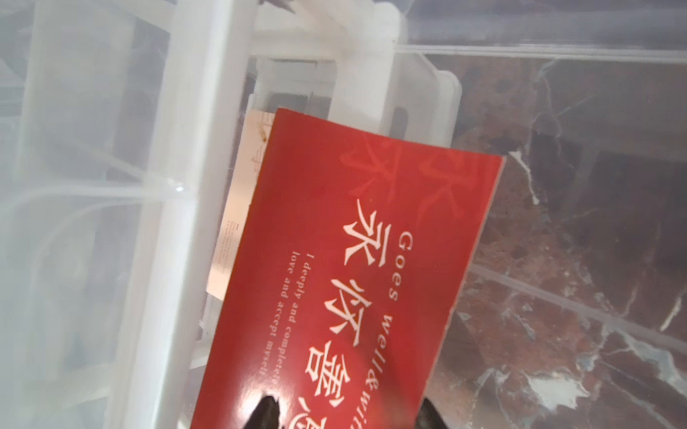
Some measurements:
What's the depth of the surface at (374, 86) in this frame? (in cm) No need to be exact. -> 13 cm.
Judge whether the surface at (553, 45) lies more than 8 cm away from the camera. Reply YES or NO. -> YES.
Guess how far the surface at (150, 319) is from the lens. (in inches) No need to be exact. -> 3 in.
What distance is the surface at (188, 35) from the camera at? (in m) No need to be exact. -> 0.08 m.
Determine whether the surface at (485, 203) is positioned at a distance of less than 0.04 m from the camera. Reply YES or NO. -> NO.
